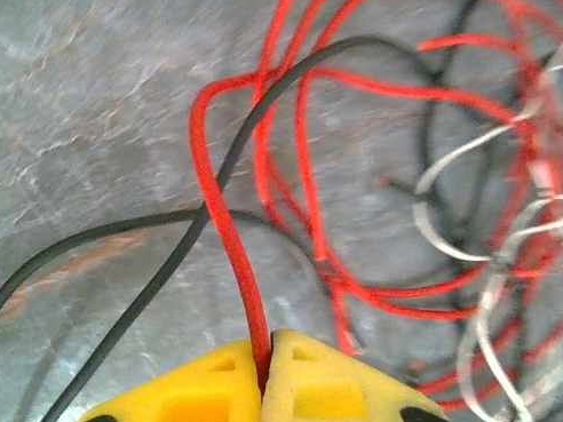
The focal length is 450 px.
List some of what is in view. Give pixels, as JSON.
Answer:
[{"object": "black cable", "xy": [167, 261]}, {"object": "single red cable", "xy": [219, 206]}]

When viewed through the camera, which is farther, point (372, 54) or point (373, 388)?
point (372, 54)

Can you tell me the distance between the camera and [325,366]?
0.253 ft

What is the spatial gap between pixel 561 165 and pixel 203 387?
19.7 centimetres

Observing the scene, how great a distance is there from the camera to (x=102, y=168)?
0.126 meters

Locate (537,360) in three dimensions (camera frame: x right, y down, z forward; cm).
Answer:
(11.3, 6.6, 20.5)

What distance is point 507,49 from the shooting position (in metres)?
0.185

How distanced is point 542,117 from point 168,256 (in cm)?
16.9

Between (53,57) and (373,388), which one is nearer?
(373,388)

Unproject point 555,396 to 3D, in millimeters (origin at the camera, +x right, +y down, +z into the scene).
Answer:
(124, 84, 212)

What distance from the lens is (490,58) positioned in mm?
183

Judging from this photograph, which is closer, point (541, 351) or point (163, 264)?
point (163, 264)

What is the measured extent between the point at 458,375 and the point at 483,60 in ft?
0.419

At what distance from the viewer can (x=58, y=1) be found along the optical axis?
0.118 metres

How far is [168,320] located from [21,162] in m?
0.062

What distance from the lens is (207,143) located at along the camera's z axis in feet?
0.454

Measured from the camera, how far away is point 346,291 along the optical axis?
0.160m

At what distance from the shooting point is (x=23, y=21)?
0.378ft
